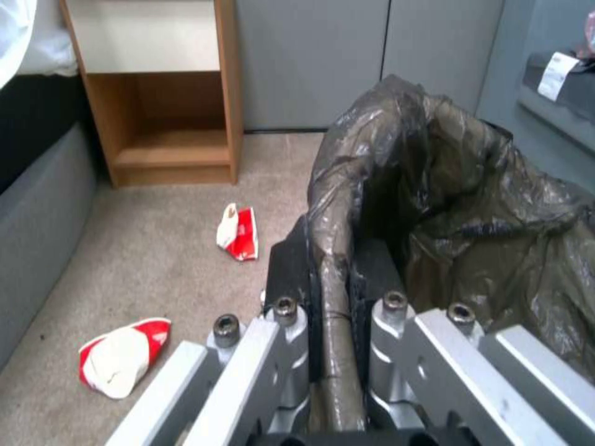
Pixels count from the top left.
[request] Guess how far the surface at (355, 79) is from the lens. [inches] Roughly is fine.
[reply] Approximately 48 inches.
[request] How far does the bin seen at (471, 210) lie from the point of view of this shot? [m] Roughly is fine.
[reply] Approximately 0.19 meters.
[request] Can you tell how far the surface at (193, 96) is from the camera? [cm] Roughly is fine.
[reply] Approximately 121 centimeters.
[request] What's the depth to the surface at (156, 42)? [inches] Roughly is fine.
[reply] Approximately 31 inches.
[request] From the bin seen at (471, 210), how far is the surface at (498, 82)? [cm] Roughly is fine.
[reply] Approximately 116 centimeters.
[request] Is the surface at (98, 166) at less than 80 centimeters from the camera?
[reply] Nope.
